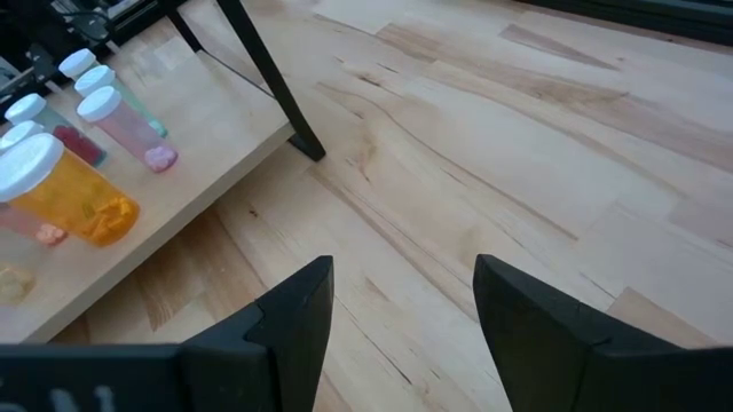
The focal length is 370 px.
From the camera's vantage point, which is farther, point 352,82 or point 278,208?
point 352,82

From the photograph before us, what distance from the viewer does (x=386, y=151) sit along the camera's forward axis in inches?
11.01

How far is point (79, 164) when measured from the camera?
223 mm

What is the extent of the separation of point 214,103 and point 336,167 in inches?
4.85

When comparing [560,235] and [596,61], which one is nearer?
[560,235]

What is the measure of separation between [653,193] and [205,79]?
355mm

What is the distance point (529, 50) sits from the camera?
295 millimetres

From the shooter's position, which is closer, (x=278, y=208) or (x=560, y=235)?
(x=560, y=235)

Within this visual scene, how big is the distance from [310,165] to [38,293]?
0.202 metres

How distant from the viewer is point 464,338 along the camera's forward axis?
0.624ft

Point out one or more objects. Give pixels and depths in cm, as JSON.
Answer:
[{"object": "orange bottle", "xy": [75, 188], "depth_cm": 21.8}]

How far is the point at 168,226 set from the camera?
0.816ft

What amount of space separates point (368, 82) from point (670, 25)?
22.6 cm

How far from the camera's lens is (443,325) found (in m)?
0.196

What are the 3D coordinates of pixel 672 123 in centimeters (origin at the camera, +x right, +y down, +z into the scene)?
(18.3, -5.1, 22.2)

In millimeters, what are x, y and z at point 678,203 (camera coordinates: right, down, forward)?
(164, -2, 195)

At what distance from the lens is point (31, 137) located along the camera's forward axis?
0.715 ft

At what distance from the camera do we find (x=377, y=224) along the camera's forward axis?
0.245 m
